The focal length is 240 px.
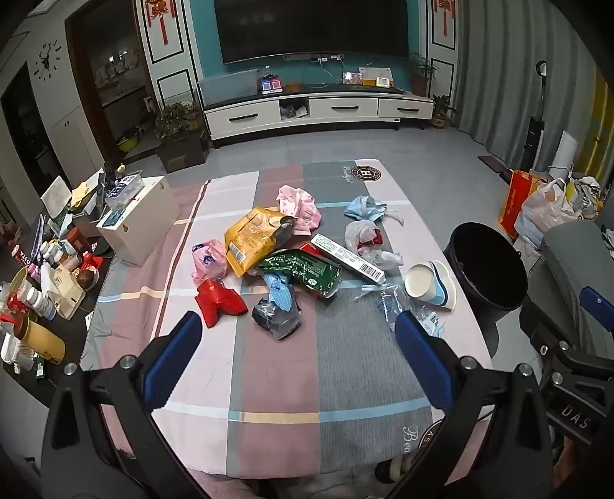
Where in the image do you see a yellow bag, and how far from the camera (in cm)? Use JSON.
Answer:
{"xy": [251, 238], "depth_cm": 37.1}

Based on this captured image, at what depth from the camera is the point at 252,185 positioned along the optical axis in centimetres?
59.4

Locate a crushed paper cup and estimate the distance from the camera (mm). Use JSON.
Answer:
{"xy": [430, 284], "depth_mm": 285}

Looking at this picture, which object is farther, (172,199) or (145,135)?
(145,135)

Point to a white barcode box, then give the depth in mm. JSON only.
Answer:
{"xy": [347, 257], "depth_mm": 367}

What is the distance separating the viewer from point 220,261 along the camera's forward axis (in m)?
0.381

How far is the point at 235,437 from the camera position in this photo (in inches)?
8.92

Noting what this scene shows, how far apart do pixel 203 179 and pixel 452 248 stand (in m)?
1.529

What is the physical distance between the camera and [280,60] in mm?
1533

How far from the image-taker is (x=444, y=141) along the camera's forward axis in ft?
5.592

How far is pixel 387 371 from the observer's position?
274 millimetres

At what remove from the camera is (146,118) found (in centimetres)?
267.5

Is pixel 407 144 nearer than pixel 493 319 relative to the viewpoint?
No

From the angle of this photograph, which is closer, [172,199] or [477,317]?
[477,317]

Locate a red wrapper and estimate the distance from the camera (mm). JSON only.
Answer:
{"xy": [219, 301], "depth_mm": 328}

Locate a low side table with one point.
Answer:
(71, 337)

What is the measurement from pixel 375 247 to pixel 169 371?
352 millimetres

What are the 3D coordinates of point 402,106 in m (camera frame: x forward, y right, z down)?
(1.662, 0.927, -1.242)

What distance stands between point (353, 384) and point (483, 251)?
45.4 cm

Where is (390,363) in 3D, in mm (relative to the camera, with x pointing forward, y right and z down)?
(282, 129, 162)

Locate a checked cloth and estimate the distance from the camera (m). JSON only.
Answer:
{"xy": [276, 376], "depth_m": 0.286}

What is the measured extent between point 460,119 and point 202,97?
262.0 centimetres

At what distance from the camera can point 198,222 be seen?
51.5 cm
